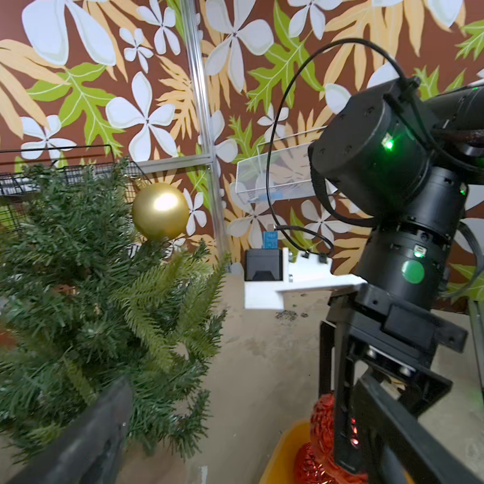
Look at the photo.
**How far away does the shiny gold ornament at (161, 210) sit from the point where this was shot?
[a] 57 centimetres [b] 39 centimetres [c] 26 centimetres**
[c]

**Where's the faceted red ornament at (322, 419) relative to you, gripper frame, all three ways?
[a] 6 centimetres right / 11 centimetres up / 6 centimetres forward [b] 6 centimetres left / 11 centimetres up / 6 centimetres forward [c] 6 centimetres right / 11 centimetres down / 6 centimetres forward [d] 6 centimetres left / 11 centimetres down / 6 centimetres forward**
[c]

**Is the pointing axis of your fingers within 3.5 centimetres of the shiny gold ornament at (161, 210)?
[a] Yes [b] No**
[b]

